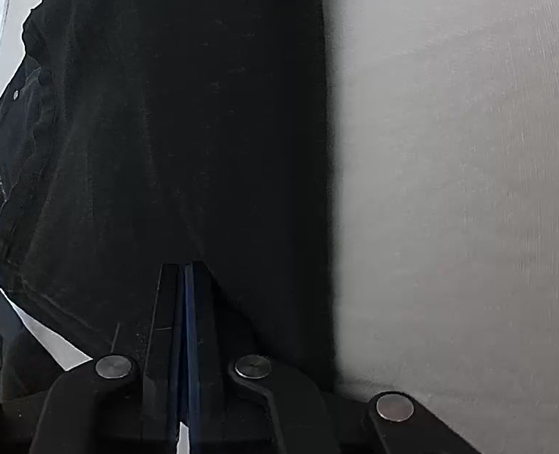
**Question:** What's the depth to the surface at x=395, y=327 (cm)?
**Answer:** The surface at x=395, y=327 sits about 9.8 cm away.

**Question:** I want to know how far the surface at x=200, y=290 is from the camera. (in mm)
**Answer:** Close to 113 mm.

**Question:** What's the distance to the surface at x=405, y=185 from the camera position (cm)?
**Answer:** The depth is 9.6 cm.

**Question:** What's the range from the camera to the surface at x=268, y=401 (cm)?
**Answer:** 7.8 cm or so.

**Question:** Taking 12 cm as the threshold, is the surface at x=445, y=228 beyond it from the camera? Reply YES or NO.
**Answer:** NO

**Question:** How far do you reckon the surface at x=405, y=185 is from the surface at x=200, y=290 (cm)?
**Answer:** approx 5.6 cm

